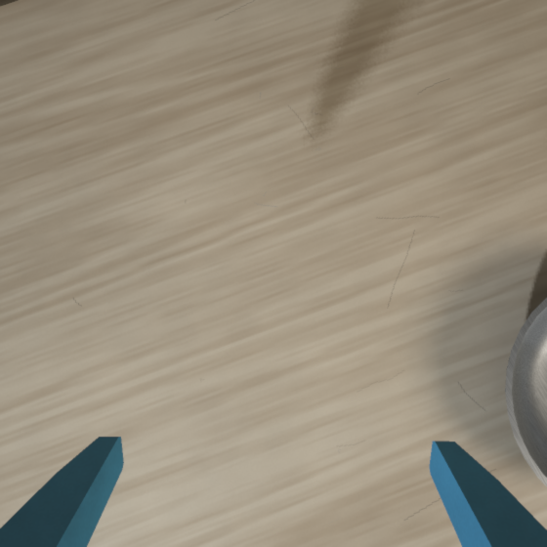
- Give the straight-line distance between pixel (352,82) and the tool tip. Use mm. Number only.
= 202
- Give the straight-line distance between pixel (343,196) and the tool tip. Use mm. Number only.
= 145
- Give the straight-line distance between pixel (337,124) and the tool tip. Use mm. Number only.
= 179
